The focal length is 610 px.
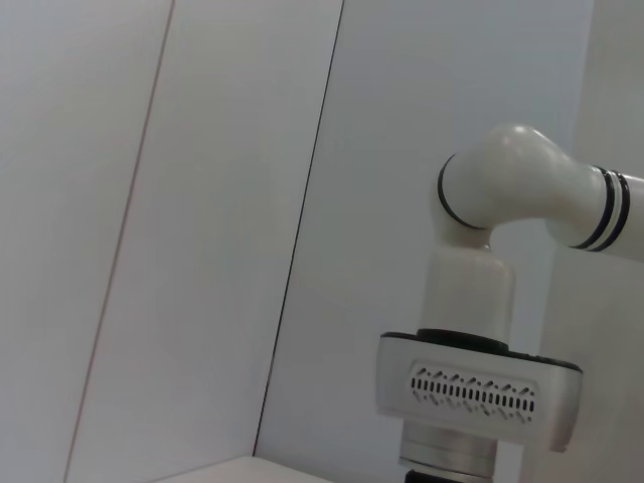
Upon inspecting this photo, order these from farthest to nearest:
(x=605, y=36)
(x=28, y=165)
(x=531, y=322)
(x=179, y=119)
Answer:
1. (x=605, y=36)
2. (x=531, y=322)
3. (x=179, y=119)
4. (x=28, y=165)

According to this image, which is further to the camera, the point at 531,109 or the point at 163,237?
the point at 531,109

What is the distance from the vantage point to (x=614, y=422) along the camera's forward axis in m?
1.56

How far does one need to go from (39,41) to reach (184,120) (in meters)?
0.20

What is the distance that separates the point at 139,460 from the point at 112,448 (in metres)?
0.06

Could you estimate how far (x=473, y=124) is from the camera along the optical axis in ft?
3.01

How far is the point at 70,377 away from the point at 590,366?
1408 millimetres

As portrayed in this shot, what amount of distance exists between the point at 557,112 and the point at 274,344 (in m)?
0.55

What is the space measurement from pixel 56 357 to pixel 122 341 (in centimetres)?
8.5

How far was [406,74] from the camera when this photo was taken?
3.139 feet

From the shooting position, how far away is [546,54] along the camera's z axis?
899 millimetres

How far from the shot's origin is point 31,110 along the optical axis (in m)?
0.51

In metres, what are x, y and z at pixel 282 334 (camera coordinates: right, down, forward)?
(-0.053, 0.144, 0.974)

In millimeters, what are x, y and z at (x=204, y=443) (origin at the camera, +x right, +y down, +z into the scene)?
(-149, 269, 833)

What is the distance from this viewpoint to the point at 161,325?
70.5 centimetres

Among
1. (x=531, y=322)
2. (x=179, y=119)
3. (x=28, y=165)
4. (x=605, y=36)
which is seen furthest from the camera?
(x=605, y=36)

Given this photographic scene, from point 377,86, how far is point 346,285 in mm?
318

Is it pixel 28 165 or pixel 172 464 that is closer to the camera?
pixel 28 165

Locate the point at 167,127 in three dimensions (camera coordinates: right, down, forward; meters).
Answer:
(-0.160, -0.127, 0.668)

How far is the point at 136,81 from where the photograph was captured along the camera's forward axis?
615 mm

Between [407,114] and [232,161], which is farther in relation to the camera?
[407,114]

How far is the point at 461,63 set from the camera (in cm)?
93.2

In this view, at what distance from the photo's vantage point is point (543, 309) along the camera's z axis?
862 mm
